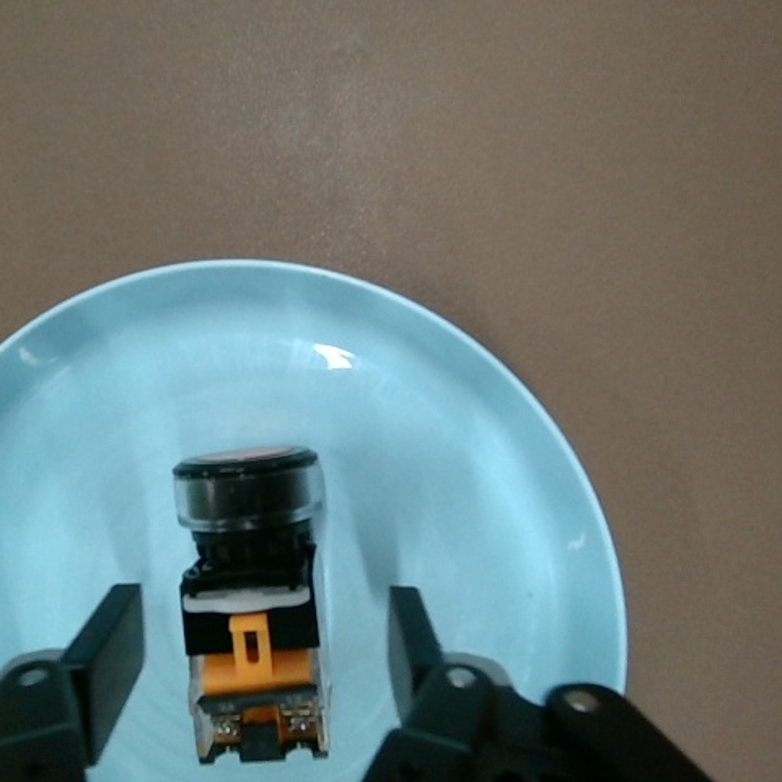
[request] The distance from the gripper fingertips to the light blue plate at pixel 31,504 is what? Reply in plain English.
[reply] The fingertips are 7.2 centimetres from the light blue plate at pixel 31,504.
